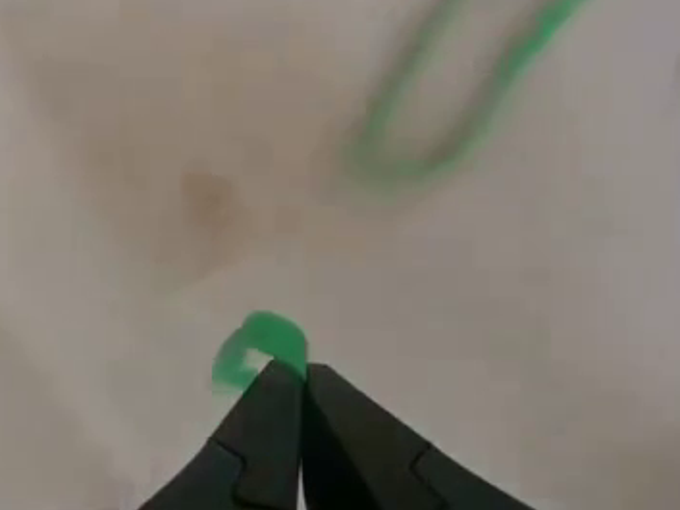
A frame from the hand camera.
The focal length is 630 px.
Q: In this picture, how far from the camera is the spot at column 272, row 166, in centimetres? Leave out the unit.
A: 16.6
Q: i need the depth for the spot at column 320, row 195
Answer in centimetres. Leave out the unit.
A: 17.0
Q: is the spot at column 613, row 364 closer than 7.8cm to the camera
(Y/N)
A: N
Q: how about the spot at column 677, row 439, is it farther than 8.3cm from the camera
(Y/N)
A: Y
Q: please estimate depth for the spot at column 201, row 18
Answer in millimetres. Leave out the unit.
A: 153
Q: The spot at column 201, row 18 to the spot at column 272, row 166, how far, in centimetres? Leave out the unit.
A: 4.1
